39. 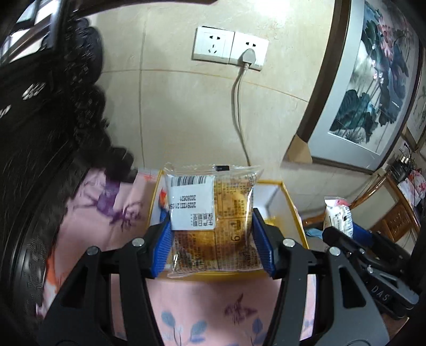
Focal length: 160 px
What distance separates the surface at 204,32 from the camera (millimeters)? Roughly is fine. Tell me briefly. Close to 277 millimetres.
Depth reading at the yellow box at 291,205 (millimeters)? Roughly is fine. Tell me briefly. Somewhere near 361 millimetres.
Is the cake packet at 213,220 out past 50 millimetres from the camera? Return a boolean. True
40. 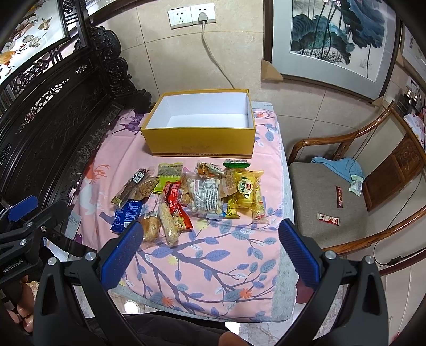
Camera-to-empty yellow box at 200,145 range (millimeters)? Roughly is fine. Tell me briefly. It's 464 millimetres away.
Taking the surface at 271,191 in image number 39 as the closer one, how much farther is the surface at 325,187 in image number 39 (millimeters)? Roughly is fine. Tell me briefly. I'd say 226 millimetres.
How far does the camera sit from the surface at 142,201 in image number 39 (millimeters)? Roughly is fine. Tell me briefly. That's 436 millimetres.
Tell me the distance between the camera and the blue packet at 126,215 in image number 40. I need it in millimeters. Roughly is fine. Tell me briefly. I'd say 382 millimetres.
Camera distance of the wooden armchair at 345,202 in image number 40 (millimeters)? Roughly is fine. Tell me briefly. About 598 millimetres.
